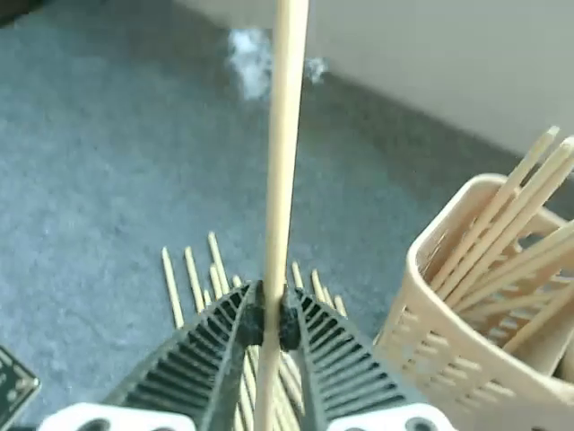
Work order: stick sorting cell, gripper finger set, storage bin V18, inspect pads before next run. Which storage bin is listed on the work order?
Bin V18
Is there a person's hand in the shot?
No, no hand visible.
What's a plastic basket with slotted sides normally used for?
It's used for holding and organizing small items.
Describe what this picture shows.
A gripper with dark ribbed fingers holds a thin wooden stick upright over a grey surface, with more sticks lying behind it and others standing in a beige slotted basket on the right.
From the camera, how far is the cream basket at (x=466, y=345)? Round it. Answer in a sentence.
Its depth is about 17 cm.
please estimate depth for pixel (x=111, y=316)
Round it. Tell me briefly.
Depth: 33 cm.
